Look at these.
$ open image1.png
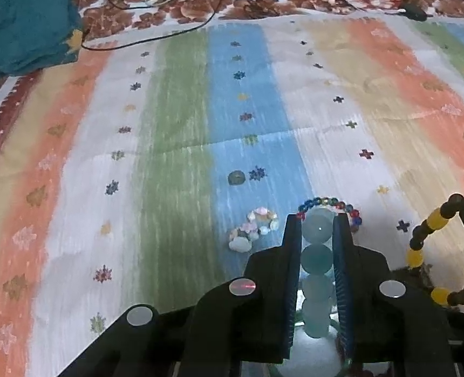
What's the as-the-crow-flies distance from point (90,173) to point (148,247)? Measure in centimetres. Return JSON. {"value_cm": 15.3}
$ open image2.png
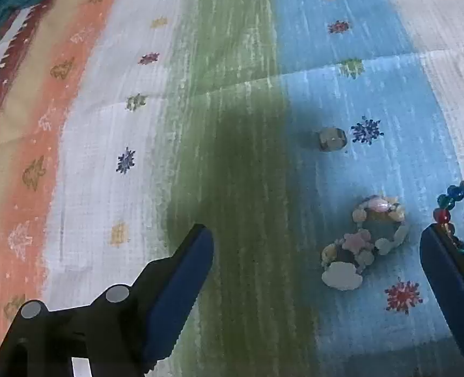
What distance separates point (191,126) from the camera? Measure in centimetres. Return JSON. {"value_cm": 25.9}
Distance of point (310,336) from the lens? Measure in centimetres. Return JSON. {"value_cm": 17.5}
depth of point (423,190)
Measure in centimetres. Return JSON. {"value_cm": 18.8}
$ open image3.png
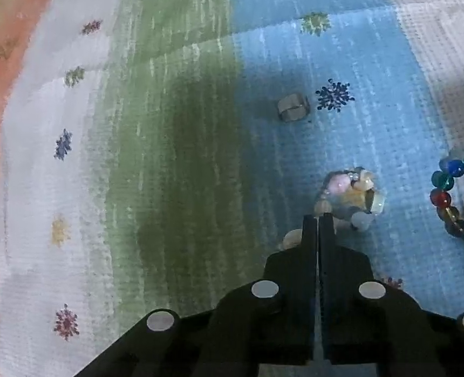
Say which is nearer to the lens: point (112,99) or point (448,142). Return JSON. {"value": "point (448,142)"}
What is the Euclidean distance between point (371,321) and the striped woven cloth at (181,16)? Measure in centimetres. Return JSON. {"value_cm": 24.2}
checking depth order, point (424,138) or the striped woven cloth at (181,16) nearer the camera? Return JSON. {"value": "point (424,138)"}
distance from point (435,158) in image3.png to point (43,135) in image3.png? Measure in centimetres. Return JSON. {"value_cm": 27.0}
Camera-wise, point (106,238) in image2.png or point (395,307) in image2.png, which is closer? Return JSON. {"value": "point (395,307) in image2.png"}
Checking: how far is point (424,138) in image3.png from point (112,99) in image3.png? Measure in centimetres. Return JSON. {"value_cm": 20.5}
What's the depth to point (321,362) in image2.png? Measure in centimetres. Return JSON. {"value_cm": 16.7}
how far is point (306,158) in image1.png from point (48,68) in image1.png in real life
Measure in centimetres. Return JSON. {"value_cm": 63.6}
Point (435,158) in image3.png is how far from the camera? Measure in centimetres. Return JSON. {"value_cm": 15.7}
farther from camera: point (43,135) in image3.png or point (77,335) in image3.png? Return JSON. {"value": "point (43,135) in image3.png"}
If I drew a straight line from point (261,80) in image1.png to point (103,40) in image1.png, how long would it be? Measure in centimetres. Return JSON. {"value_cm": 44.9}
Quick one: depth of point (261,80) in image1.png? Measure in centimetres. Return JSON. {"value_cm": 53.6}
